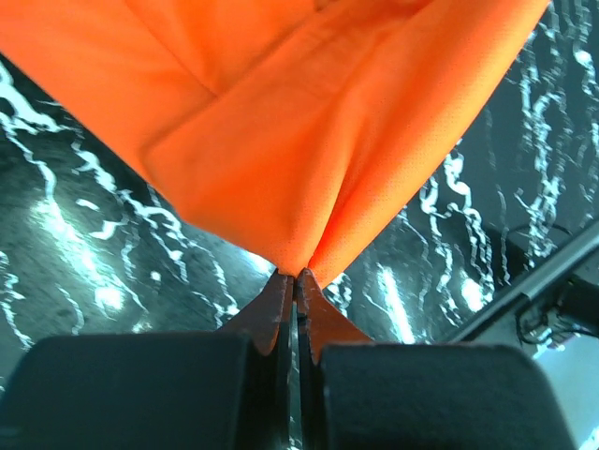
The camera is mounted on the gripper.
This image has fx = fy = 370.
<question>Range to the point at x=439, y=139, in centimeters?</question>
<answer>16.6 centimeters</answer>
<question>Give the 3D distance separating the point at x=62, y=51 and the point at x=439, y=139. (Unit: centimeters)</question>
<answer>21.1 centimeters</answer>
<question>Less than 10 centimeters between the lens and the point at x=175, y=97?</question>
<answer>no</answer>
